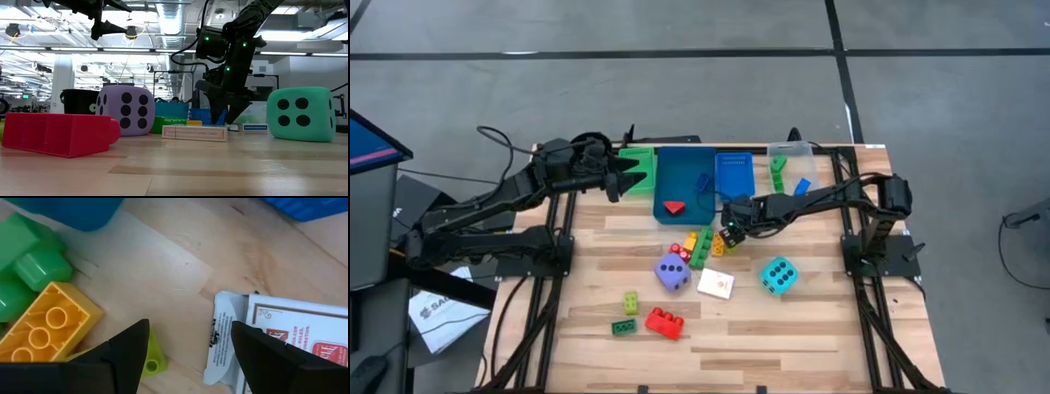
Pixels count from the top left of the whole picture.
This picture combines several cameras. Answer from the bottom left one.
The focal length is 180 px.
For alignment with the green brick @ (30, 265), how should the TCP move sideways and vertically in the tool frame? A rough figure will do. Left: 9cm and up: 4cm.
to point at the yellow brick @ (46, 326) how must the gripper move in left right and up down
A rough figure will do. Left: 9cm and up: 0cm.
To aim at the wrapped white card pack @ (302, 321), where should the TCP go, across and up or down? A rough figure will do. Right: 7cm and up: 0cm.
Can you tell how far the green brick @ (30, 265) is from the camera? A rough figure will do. 10cm.
